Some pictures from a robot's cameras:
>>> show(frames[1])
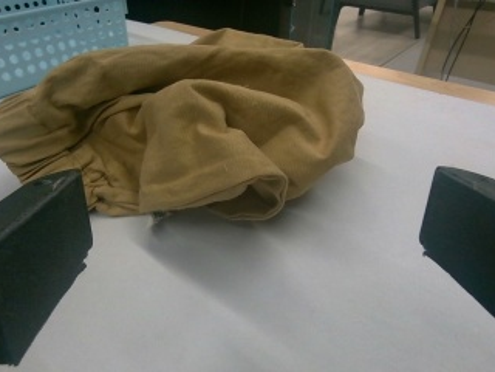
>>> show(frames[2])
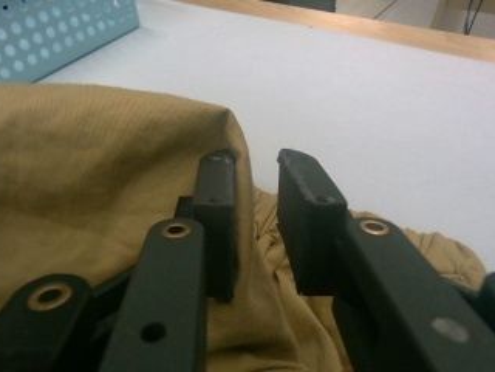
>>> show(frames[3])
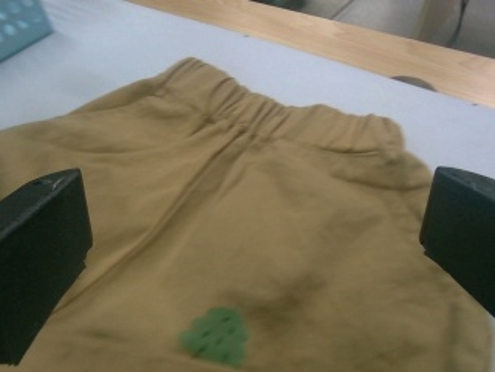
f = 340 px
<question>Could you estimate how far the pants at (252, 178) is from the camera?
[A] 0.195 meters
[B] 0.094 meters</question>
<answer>[A] 0.195 meters</answer>
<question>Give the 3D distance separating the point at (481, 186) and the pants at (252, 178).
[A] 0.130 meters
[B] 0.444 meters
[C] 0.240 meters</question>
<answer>[A] 0.130 meters</answer>
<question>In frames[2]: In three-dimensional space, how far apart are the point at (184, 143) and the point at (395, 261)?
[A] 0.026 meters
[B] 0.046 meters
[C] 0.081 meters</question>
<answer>[C] 0.081 meters</answer>
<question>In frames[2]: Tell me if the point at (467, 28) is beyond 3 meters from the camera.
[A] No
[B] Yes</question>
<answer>[A] No</answer>
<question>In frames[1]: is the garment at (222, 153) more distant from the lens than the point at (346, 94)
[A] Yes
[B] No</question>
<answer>[B] No</answer>
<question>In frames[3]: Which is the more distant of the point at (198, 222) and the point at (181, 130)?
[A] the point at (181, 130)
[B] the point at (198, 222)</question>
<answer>[A] the point at (181, 130)</answer>
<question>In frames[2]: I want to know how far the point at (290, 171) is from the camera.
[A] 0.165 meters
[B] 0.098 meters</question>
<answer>[B] 0.098 meters</answer>
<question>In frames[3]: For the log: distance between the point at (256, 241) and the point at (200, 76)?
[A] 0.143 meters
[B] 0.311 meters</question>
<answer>[A] 0.143 meters</answer>
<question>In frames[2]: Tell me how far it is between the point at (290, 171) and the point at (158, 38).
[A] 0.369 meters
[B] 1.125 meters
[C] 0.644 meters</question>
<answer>[A] 0.369 meters</answer>
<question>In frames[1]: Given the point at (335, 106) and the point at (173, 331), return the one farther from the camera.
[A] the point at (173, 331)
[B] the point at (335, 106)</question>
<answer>[B] the point at (335, 106)</answer>
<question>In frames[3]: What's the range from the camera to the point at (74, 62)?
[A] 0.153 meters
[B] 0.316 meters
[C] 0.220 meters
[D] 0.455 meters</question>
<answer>[B] 0.316 meters</answer>
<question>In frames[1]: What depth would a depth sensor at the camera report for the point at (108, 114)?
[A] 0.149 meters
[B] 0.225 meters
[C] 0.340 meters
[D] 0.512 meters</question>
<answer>[B] 0.225 meters</answer>
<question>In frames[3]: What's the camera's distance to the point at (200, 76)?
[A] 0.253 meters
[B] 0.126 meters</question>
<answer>[A] 0.253 meters</answer>
